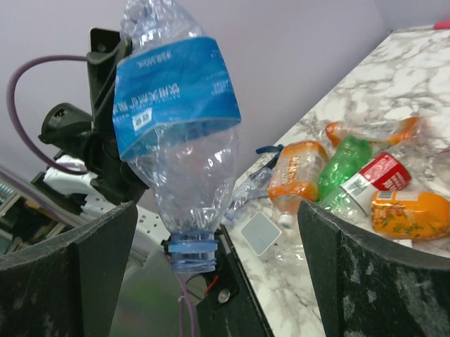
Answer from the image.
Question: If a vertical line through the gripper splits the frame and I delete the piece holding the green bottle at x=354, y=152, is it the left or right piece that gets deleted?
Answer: right

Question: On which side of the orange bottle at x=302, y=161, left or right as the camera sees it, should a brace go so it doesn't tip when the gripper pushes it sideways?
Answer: right

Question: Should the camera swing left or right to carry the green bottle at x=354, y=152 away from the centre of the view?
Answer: left

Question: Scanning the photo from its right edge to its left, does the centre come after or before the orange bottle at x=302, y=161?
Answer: after

